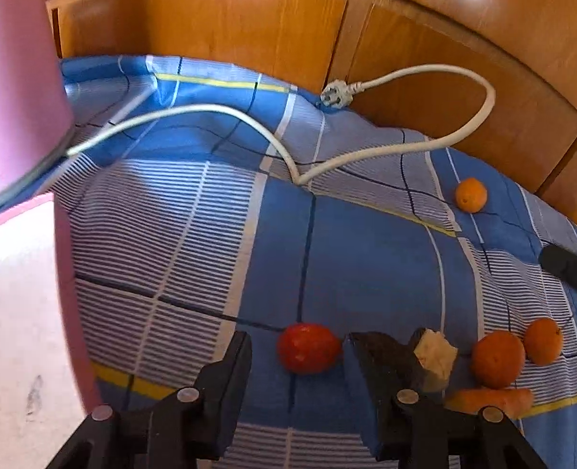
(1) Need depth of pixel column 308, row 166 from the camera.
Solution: 23.9 cm from the camera.
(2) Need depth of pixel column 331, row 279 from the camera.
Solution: 17.0 cm from the camera.
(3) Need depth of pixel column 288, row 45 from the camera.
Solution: 27.1 cm from the camera.
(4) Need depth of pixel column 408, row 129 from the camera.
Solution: 29.8 cm from the camera.
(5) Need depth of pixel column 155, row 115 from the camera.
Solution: 24.0 cm from the camera.
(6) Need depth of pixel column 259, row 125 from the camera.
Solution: 26.1 cm from the camera.
